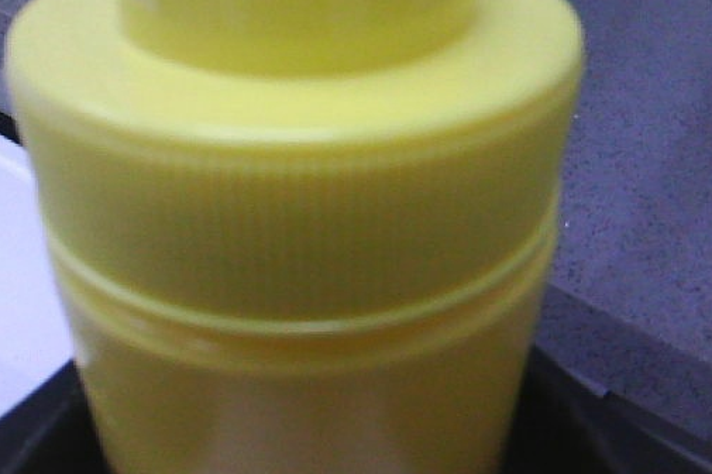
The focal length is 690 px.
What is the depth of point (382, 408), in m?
0.07
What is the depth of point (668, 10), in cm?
61.7
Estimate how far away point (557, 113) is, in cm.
6.3
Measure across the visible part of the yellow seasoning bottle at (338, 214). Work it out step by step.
Physical size ~ 5.2 cm
Edges: (43, 214), (554, 214)
Size in the image = 554 - 43 = 511 px
